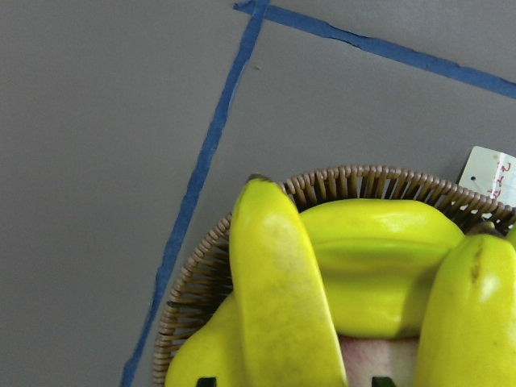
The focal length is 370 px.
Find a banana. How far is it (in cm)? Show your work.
Position in the image: (291, 348)
Endpoints: (234, 288), (320, 279)
Span in the image = sqrt((320 - 234)^2 + (288 - 279)^2) = 86 px
Real span: about 3.6 cm
Depth = focal length * real span / span in the image = 370 * 3.6 / 86 = 15.5 cm
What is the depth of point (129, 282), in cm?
25.7
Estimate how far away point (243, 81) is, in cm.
25.0
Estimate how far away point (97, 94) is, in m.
0.258
